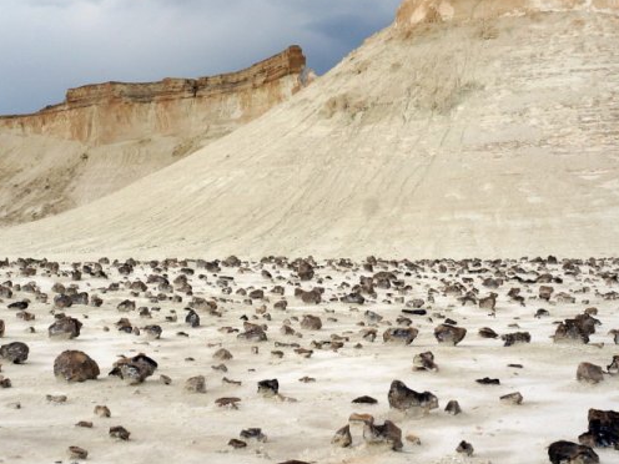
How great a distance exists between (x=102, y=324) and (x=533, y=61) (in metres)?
35.2

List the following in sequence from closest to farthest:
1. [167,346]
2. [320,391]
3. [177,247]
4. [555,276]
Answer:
[320,391] → [167,346] → [555,276] → [177,247]

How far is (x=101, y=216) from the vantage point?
3623 cm

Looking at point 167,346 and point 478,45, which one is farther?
point 478,45

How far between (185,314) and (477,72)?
111 feet

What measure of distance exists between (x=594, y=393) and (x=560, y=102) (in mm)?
33745

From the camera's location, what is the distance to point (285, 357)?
21.9 ft

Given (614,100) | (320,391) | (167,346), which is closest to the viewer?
(320,391)

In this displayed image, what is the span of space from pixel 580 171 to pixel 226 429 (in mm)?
31440

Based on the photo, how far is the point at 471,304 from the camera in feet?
35.2

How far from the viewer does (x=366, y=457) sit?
401 cm

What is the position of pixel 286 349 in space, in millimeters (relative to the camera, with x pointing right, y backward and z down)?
(-210, -7093, 978)

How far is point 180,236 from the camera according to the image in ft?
104

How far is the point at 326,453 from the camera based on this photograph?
407cm

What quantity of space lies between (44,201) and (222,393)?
74651 millimetres

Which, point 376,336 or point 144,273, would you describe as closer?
point 376,336

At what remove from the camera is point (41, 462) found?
3.79 metres

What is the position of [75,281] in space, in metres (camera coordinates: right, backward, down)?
(-3.99, -13.90, 0.83)

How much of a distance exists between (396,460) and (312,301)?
704 centimetres

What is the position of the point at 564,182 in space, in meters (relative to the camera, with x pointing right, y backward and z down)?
(9.84, -32.98, -2.00)

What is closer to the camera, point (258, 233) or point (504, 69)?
point (258, 233)

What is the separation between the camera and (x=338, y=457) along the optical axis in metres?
4.01

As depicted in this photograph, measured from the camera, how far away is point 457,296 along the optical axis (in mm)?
11889
